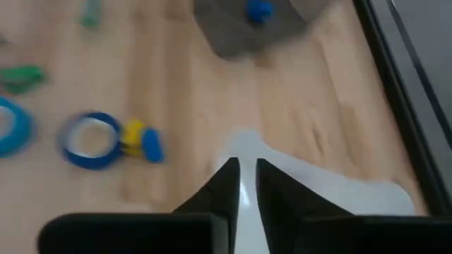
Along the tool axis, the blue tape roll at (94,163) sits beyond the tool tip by one hundred thirteen millimetres.
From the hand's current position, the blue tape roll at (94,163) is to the left.
